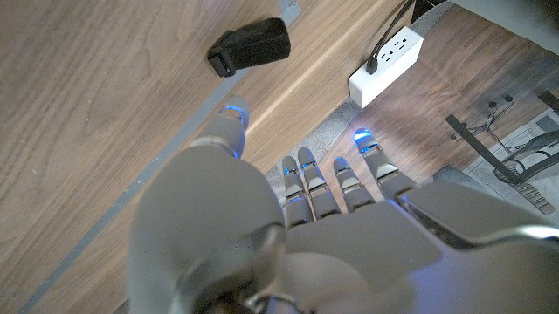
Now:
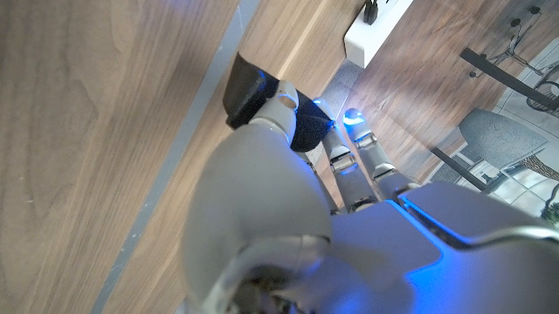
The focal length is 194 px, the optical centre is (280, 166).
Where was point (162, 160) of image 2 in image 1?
[181, 126]
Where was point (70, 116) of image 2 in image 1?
[134, 71]
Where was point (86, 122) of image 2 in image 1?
[142, 78]
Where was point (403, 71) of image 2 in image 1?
[396, 119]
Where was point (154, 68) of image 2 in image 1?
[196, 57]
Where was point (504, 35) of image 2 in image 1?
[483, 112]
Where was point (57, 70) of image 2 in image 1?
[139, 40]
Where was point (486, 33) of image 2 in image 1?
[469, 107]
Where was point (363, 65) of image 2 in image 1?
[362, 106]
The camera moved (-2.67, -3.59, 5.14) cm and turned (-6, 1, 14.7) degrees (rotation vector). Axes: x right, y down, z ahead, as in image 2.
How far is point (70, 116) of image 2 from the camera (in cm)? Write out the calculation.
In image 1: (134, 71)
Lens distortion: small, but non-square pixels can throw off triangulation
Estimated depth ≈ 13.1 cm
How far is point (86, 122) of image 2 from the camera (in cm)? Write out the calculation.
In image 1: (142, 78)
Lens distortion: small, but non-square pixels can throw off triangulation
Estimated depth ≈ 14.0 cm
